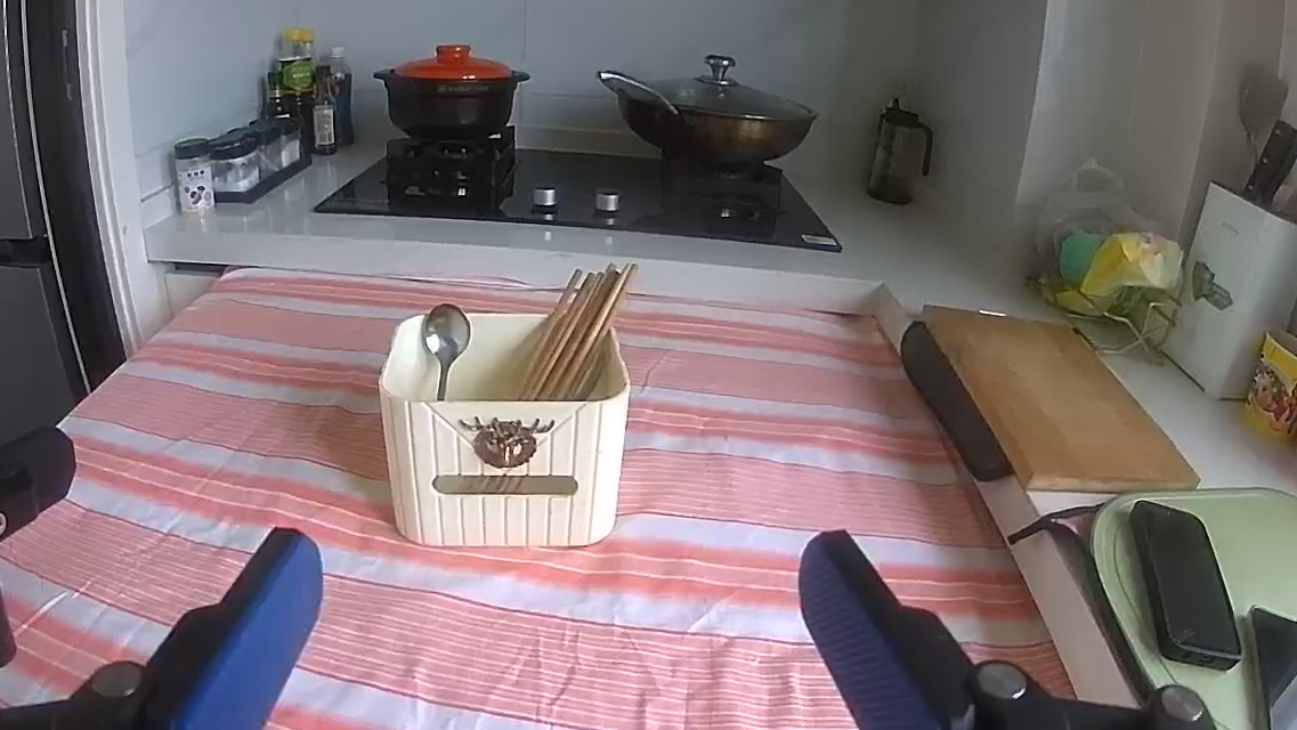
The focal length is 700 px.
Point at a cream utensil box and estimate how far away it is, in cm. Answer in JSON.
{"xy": [484, 469], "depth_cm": 45.6}
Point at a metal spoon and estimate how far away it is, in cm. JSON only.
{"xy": [445, 325], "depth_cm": 53.1}
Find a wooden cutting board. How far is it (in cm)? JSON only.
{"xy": [1067, 423], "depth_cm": 50.8}
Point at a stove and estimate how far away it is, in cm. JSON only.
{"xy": [427, 180], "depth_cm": 107.5}
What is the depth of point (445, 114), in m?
1.042
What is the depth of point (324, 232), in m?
0.900
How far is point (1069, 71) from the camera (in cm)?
74.5
